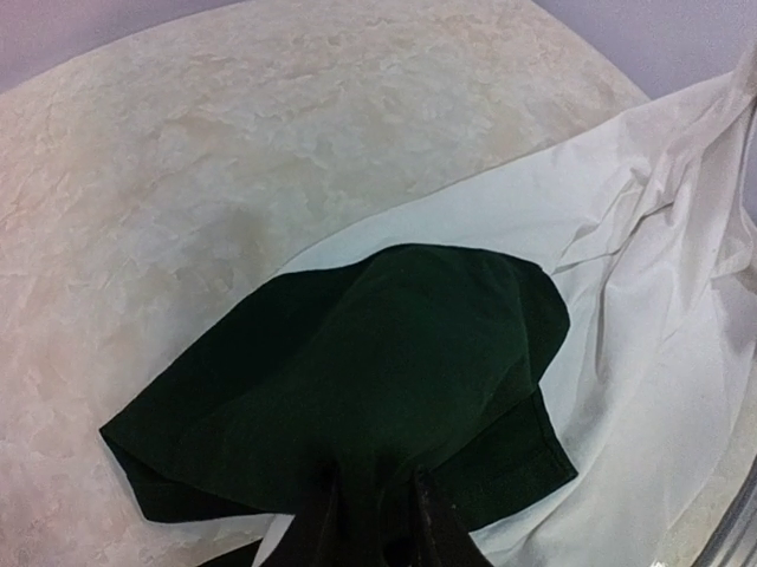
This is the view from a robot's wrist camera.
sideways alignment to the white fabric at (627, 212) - 0.205 metres to the right
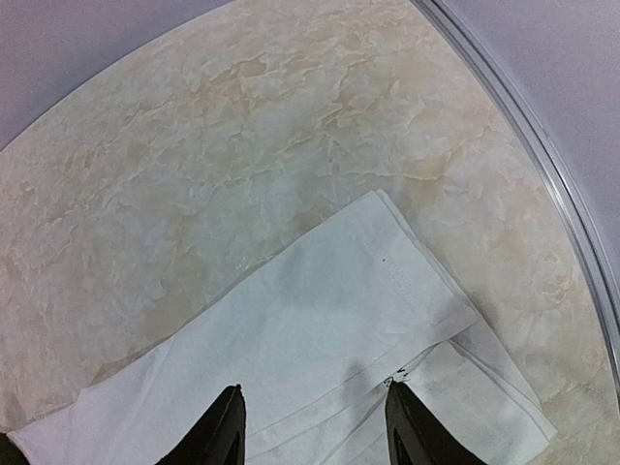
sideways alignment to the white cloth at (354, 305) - 0.028 metres to the right
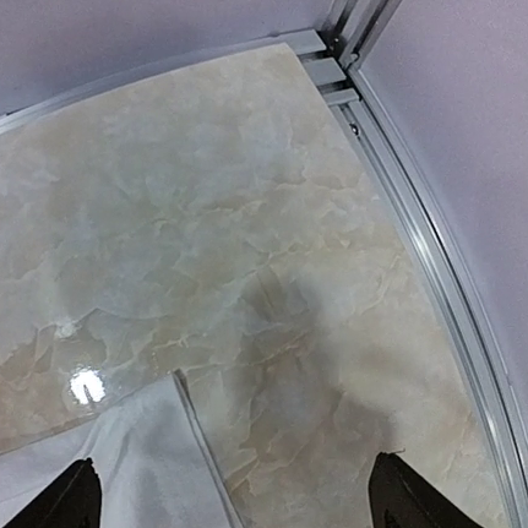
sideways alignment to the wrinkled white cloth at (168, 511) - 0.031 metres to the left
